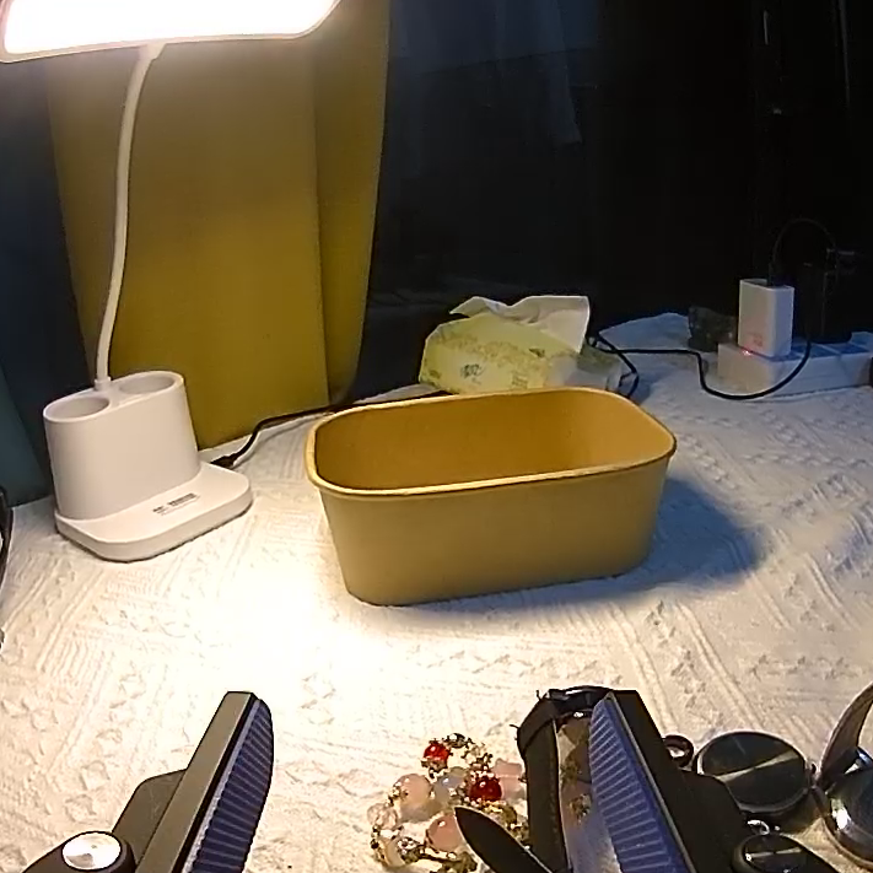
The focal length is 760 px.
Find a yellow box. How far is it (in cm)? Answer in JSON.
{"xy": [490, 492], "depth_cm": 29.7}
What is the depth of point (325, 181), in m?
0.484
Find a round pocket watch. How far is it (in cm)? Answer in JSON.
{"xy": [742, 763], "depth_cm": 21.3}
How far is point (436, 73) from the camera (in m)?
0.715
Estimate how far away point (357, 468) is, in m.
0.400
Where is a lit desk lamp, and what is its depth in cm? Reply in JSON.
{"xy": [146, 468], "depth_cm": 40.9}
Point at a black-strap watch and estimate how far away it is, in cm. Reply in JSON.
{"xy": [545, 830], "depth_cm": 17.9}
